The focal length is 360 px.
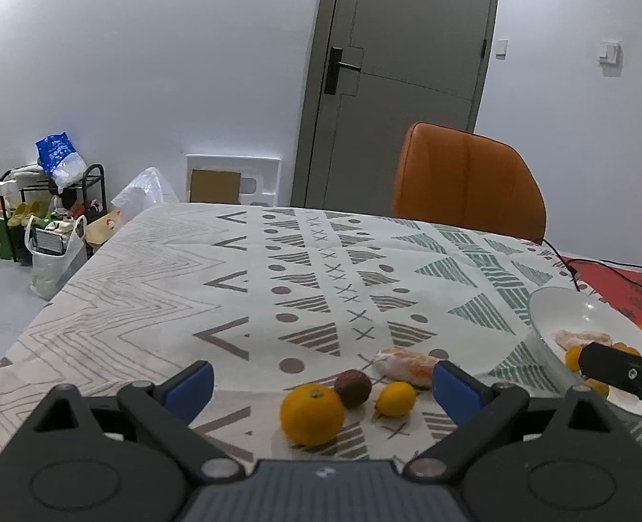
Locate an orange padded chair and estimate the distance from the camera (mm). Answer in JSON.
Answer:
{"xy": [468, 181], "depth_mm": 833}

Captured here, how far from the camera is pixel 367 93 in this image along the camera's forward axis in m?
1.549

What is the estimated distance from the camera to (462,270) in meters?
0.433

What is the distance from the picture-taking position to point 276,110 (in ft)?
5.085

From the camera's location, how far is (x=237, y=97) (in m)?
1.497

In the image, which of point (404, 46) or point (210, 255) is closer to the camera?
point (210, 255)

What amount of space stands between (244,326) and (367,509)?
23.5cm

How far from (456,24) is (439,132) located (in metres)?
1.137

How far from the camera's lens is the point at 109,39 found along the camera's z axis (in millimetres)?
1241

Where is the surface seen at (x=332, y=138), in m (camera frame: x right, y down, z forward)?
(0.053, -0.588, 1.639)

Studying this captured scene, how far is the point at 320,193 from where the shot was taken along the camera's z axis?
175.9 cm

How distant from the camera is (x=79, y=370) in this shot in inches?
8.01

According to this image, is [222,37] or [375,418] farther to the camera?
[222,37]

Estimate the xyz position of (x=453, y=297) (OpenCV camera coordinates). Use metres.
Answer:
(0.146, 0.039, 0.369)

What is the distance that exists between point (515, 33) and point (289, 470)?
1871 millimetres

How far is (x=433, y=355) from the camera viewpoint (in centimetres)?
28.2

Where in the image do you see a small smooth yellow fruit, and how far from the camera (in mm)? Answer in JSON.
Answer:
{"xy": [395, 399], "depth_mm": 217}

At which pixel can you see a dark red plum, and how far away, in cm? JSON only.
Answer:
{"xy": [352, 388], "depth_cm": 21.9}

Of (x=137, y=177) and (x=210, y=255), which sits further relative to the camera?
(x=137, y=177)

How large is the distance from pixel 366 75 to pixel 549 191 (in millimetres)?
969

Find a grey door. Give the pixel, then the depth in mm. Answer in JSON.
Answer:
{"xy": [399, 80], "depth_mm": 1529}
